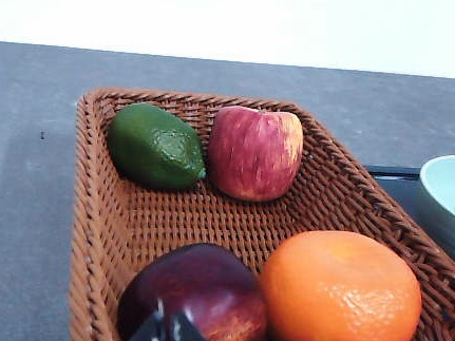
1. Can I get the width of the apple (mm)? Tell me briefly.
Roughly 68 mm.
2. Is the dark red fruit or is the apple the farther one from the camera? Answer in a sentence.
The apple is further away.
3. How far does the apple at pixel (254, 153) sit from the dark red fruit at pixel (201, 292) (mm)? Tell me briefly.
Just about 160 mm.
